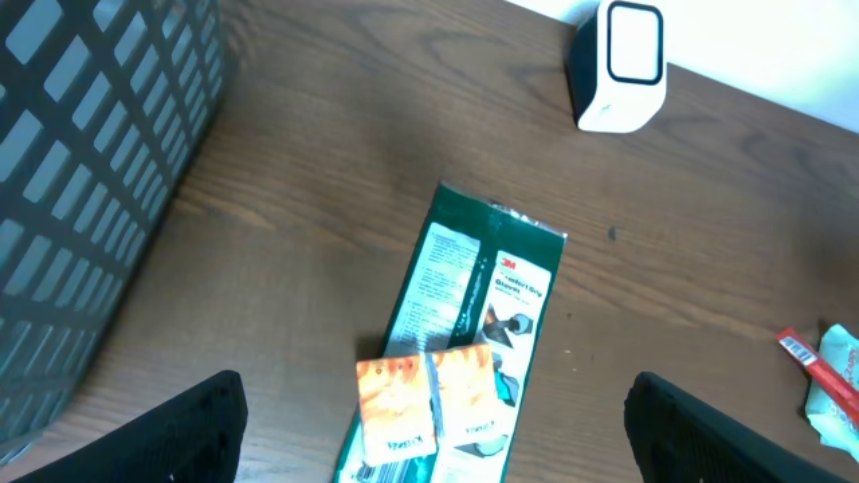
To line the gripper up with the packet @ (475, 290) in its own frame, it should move 2 inches to the right and 6 inches down.
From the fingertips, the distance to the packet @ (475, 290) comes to 12 inches.
